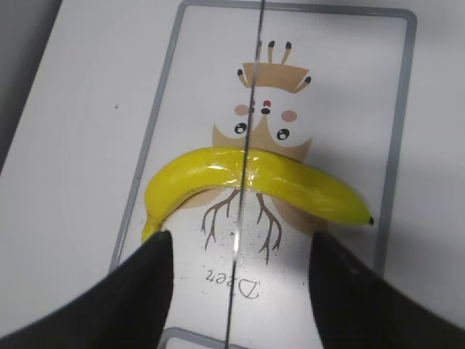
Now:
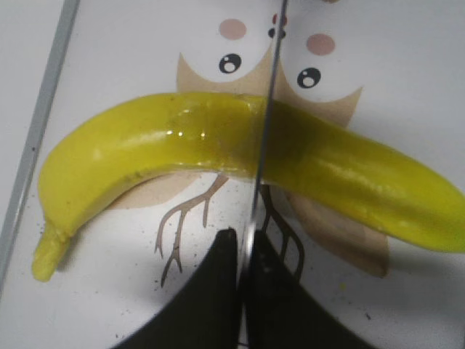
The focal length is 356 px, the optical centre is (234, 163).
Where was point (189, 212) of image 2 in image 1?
[219, 209]
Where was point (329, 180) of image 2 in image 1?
[285, 189]
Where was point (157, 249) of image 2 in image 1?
[202, 229]
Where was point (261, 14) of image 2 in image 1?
[257, 101]
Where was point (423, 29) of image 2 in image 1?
[346, 104]
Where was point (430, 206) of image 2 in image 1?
[336, 201]
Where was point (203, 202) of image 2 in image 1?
[226, 204]
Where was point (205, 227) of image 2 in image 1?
[227, 217]
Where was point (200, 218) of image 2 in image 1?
[225, 212]
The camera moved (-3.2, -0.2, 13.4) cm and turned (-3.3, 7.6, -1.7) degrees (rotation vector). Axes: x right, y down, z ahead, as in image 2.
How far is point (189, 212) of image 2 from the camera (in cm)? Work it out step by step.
Match in image 1: (219, 209)
Lens distortion: small
Corrected for the turn = (219, 209) rotated by (3.3, -7.6, 1.7) degrees = (170, 188)
Shift in y = 188 - 212 = -24 px
Pixels from centre = 188 - 163 = 25 px
Depth = (focal length * move down - pixels from centre * move ahead) / shift = (356 * (-0.2) - 25 * 13.4) / (-24) = (-71.2 - 335) / (-24) = -406.2 / (-24) = 16.9 cm
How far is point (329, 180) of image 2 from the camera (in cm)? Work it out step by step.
Match in image 1: (285, 189)
Lens distortion: small
Corrected for the turn = (285, 189) rotated by (3.3, -7.6, 1.7) degrees = (237, 169)
Shift in x = 237 - 329 = -92 px
Pixels from centre = 237 - 234 = 3 px
Depth = (focal length * move right - pixels from centre * move ahead) / shift = (356 * (-3.2) - 3 * 13.4) / (-92) = (-1139.2 - 40.2) / (-92) = -1179.4 / (-92) = 12.8 cm
